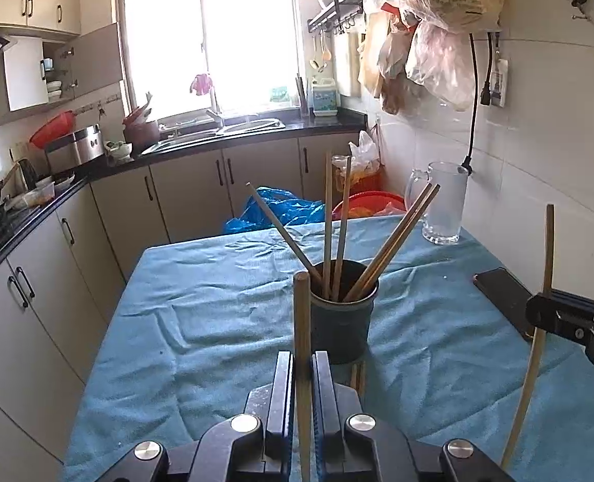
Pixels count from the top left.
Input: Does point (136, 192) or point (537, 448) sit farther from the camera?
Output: point (136, 192)
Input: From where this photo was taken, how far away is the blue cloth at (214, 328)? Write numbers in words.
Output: forty-three centimetres
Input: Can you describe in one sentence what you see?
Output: I see a kitchen with a table covered in blue cloth, where a dark cup holds several wooden sticks, and my gripper is in front with another stick upright at its center.
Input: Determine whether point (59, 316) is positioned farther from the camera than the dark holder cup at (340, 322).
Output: yes
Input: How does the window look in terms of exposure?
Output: Overexposed, washed out to white
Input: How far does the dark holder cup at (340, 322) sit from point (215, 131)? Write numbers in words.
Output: one hundred fifty-nine centimetres
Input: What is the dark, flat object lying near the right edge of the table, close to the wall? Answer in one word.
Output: Phone
